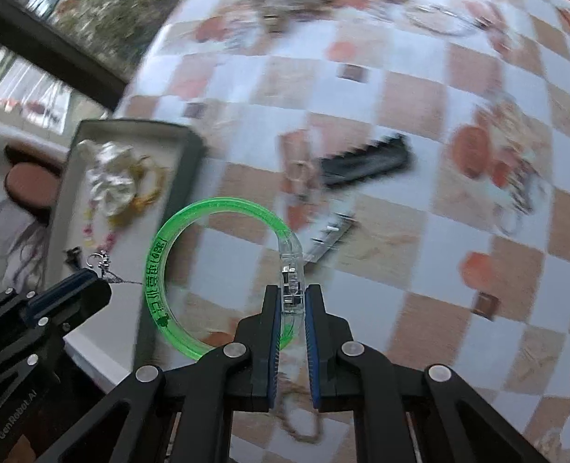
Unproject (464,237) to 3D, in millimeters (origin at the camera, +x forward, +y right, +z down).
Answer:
(205, 150, 6)

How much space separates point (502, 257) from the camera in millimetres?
192

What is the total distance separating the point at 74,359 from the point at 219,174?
362 mm

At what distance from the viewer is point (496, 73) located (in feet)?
0.671

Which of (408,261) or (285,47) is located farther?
(285,47)

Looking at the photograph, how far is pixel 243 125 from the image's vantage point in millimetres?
272

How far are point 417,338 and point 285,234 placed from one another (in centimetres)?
16.2

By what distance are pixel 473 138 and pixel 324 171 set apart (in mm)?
145

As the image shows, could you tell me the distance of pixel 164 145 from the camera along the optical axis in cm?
29.0

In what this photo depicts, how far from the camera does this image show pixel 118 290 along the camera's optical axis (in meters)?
0.286

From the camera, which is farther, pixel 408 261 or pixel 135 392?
pixel 408 261

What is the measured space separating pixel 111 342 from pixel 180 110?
0.293 m

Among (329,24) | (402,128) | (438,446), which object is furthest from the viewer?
(329,24)

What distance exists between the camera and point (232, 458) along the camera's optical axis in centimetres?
23.3

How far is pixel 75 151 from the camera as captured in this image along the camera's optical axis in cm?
30.7

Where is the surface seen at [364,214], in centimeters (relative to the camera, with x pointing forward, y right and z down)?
(23.1, 6.6, -1.4)

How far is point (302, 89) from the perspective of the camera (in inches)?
10.22

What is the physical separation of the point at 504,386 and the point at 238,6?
0.541 metres

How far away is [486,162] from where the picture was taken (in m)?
0.204

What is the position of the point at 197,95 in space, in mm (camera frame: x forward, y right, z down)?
(292, -102, -156)

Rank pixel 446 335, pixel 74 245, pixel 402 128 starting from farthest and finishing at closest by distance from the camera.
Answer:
1. pixel 74 245
2. pixel 402 128
3. pixel 446 335

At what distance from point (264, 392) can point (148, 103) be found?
0.364m
